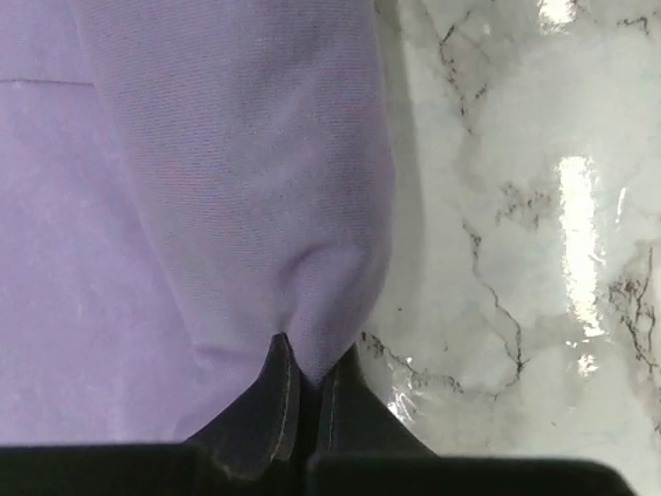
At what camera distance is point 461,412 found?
0.579 feet

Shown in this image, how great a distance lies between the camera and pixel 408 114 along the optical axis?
0.525ft

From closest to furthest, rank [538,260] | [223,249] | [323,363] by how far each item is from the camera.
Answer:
[323,363] < [223,249] < [538,260]

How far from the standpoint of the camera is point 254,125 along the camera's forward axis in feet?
0.425

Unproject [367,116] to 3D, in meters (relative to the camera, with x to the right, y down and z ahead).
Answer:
(0.009, -0.031, 0.131)

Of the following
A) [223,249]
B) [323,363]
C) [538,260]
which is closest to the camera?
[323,363]

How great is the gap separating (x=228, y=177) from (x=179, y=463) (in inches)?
4.17

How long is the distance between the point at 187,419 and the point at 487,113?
134 millimetres

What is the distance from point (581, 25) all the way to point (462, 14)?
0.033 meters

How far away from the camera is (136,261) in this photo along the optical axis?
16.7cm

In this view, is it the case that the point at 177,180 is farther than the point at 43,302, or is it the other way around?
the point at 43,302

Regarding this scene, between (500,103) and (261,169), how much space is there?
7.4cm

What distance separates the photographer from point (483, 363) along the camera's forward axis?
0.172m

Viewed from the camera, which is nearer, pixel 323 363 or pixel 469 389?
pixel 323 363

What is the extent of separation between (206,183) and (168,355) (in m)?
0.063

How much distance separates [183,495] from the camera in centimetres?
3.5

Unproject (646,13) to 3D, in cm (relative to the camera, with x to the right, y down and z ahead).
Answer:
(8.6, -6.3, 14.6)

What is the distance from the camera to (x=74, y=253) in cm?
16.9

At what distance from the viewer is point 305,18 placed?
0.127 meters

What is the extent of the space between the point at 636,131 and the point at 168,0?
0.426 feet

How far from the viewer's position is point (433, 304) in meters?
0.170

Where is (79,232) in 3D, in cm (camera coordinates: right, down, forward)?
(-7.7, -0.4, 16.8)

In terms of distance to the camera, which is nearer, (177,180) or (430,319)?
(177,180)
